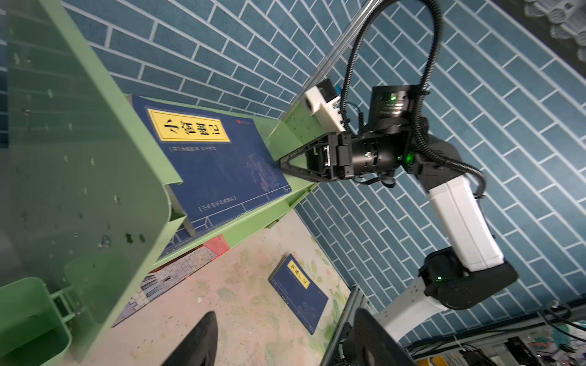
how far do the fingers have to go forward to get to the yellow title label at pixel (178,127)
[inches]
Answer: approx. 6.3 in
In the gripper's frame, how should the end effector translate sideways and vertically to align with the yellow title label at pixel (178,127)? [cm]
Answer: 10.7 cm to the left / 5.5 cm up
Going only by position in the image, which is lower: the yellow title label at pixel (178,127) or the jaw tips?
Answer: the jaw tips
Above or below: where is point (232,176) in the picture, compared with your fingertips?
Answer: above
